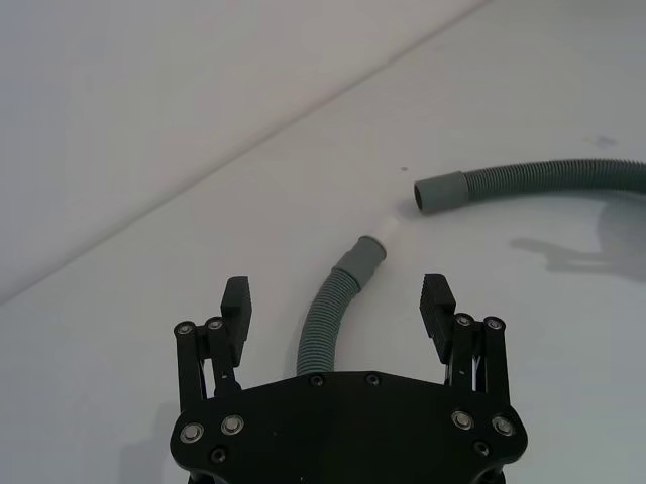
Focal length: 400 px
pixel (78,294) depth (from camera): 28.6cm.
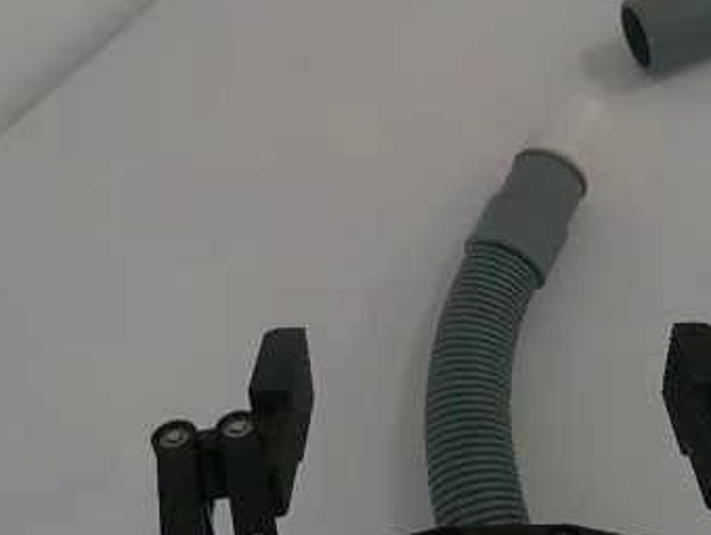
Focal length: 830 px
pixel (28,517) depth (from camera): 21.9cm.
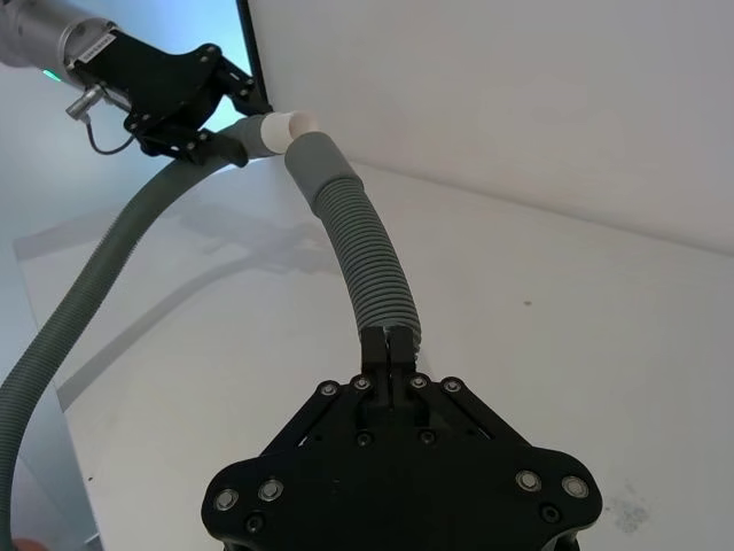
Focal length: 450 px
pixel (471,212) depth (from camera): 49.5cm.
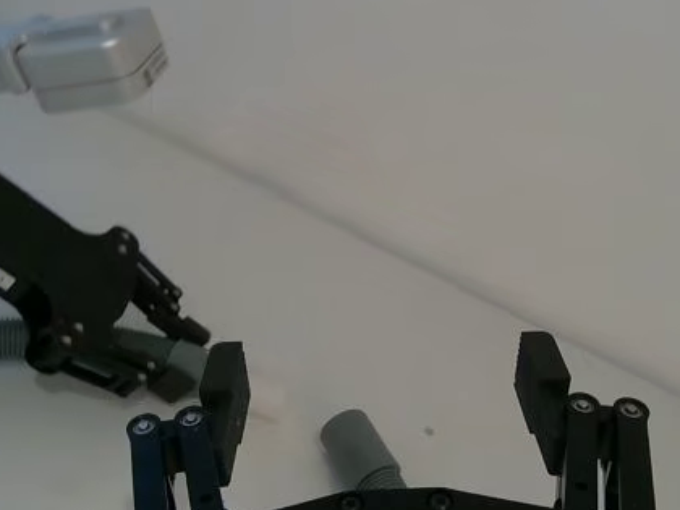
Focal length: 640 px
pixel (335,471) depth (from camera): 31.7cm.
